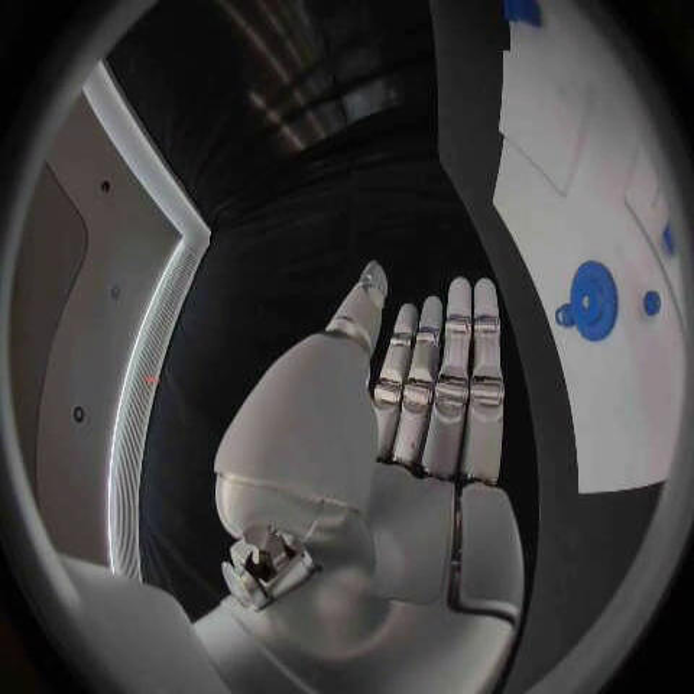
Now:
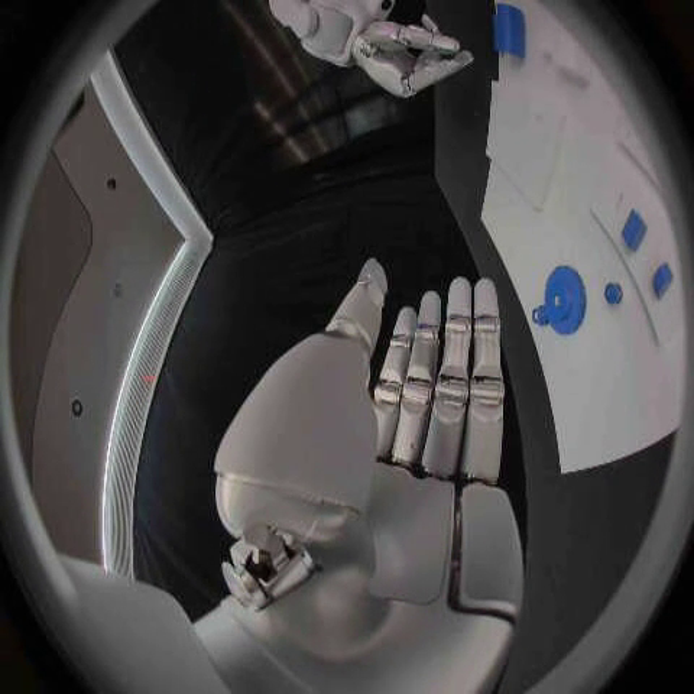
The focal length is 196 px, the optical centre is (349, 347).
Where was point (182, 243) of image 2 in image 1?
[180, 240]
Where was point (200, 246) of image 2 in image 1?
[197, 242]
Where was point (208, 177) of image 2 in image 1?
[204, 171]
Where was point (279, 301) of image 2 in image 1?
[278, 295]
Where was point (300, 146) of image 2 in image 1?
[296, 134]
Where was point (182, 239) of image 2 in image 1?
[179, 235]
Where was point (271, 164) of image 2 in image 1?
[267, 154]
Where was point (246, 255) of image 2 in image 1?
[244, 248]
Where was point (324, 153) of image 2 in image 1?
[322, 140]
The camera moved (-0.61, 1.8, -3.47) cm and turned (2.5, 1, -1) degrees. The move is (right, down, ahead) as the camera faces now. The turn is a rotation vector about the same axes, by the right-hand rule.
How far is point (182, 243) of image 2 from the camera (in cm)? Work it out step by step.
In image 1: (180, 240)
Lens distortion: too large to triangulate
Depth ≈ 121.4 cm
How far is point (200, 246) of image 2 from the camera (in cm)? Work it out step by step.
In image 1: (197, 242)
Lens distortion: too large to triangulate
Depth ≈ 137.0 cm
